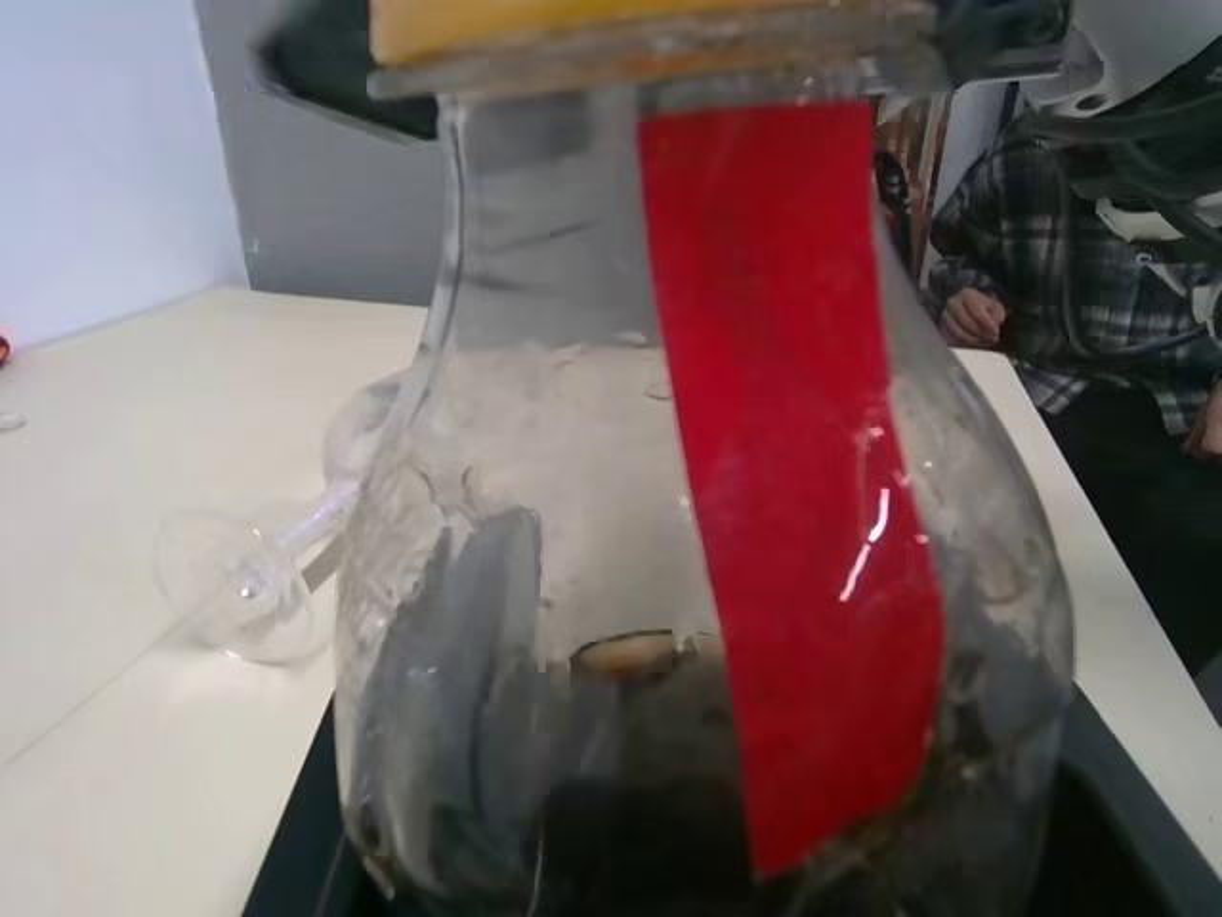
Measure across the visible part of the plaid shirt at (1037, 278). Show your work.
True size ~ 44.4 cm
Edges: (952, 196), (1190, 426)
Size in pixels = sqrt((1190 - 952)**2 + (426 - 196)**2) = 331 px
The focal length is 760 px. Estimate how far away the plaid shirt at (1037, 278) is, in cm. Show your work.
Distance = focal length * true size / size in pixels = 760 * 44.4 / 331 = 101.9 cm
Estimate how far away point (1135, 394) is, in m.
0.944
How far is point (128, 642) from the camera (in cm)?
30.1
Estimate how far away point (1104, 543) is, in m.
0.366
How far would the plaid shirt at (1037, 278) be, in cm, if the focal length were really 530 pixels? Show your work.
Distance = focal length * true size / size in pixels = 530 * 44.4 / 331 = 71.1 cm
